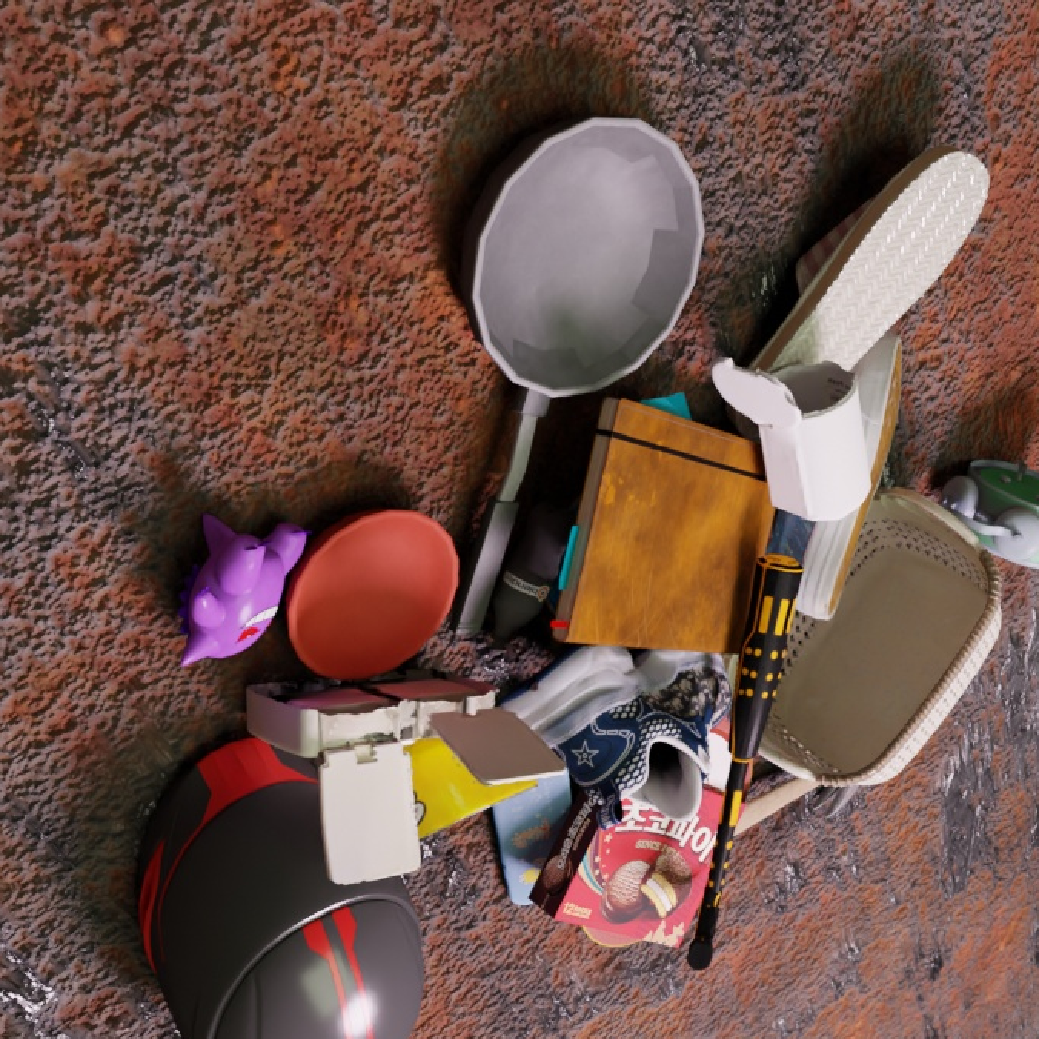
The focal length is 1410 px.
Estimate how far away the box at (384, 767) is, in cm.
88.8
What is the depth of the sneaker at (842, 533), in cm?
113.0
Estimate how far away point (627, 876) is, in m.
1.125
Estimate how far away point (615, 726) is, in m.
0.991
